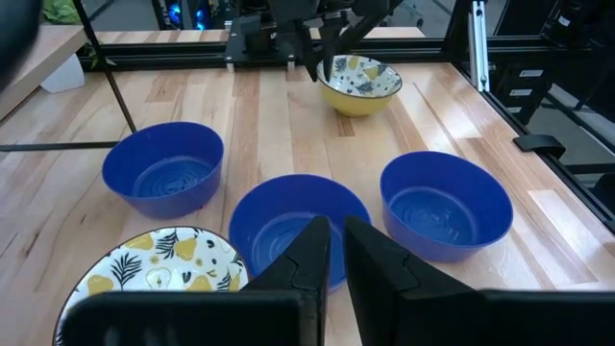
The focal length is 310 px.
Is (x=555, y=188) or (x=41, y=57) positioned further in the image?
(x=555, y=188)

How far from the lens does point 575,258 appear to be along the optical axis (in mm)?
307

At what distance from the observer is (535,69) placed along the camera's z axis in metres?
0.636

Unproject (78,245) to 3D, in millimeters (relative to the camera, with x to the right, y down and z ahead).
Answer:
(-232, 69, 308)

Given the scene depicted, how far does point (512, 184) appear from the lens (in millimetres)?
380

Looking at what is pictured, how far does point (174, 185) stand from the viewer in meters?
0.368

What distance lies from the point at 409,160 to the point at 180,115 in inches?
13.50

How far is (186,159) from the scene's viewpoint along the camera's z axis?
0.395 metres

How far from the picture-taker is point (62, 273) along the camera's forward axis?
286mm

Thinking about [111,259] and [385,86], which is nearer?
[111,259]

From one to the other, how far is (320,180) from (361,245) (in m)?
0.233

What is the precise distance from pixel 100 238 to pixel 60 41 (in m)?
0.193

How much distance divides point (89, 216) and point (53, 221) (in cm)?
3.6

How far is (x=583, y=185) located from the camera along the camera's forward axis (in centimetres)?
38.4

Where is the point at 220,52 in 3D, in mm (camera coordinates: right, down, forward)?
(-175, -243, 608)

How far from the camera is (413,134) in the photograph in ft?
1.475

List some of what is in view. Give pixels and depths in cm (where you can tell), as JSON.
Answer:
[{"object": "patterned bowl", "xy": [159, 270], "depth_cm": 26.0}, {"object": "blue bowl", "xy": [298, 227]}]
